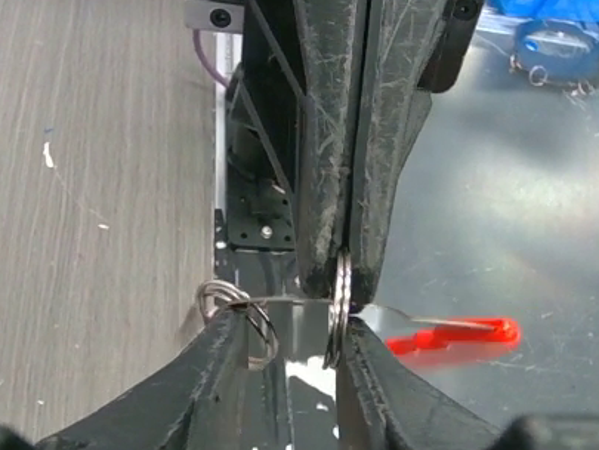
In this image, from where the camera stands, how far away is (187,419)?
8.1 centimetres

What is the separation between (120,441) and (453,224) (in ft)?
1.99

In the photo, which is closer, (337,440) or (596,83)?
(337,440)

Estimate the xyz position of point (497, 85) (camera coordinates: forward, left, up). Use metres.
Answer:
(0.787, -0.243, 0.171)

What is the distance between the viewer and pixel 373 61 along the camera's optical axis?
0.403ft

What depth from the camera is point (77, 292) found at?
0.52 metres

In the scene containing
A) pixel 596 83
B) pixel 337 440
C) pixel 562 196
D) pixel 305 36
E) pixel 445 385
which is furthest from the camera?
pixel 596 83

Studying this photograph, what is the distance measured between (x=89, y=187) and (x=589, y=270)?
1.657ft

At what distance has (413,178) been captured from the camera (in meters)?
0.67

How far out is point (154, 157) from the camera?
1.993ft

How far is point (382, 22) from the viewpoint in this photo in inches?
4.84

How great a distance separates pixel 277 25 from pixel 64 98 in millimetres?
520

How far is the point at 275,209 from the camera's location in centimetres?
59.8

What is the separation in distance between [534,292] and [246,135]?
32.1 centimetres

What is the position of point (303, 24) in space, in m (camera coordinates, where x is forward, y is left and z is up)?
(0.122, -0.001, 0.038)

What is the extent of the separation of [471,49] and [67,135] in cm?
50.2

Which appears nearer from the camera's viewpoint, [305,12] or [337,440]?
[305,12]

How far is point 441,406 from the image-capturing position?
0.284 ft

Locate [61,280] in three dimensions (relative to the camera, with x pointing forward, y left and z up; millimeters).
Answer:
(521, 195, -46)

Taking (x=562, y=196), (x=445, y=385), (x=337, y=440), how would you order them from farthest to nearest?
(x=562, y=196), (x=445, y=385), (x=337, y=440)

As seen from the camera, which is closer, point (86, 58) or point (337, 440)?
point (337, 440)

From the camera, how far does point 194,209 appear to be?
58.7cm

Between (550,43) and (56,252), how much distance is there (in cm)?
67.5
